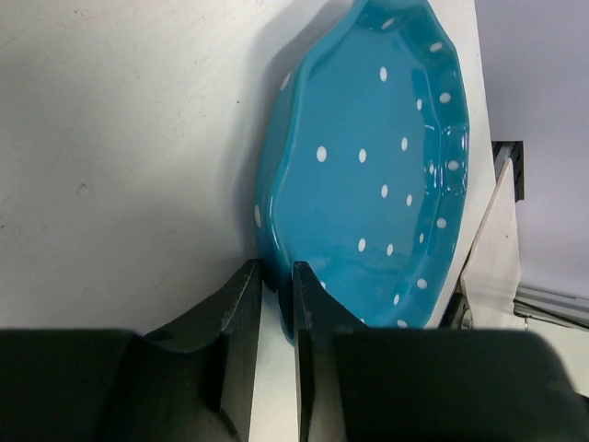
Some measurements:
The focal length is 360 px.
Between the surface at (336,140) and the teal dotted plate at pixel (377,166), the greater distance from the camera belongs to the teal dotted plate at pixel (377,166).
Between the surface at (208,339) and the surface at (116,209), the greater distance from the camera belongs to the surface at (116,209).
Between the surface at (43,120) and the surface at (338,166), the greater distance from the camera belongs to the surface at (338,166).
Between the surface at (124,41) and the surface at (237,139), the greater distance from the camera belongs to the surface at (237,139).
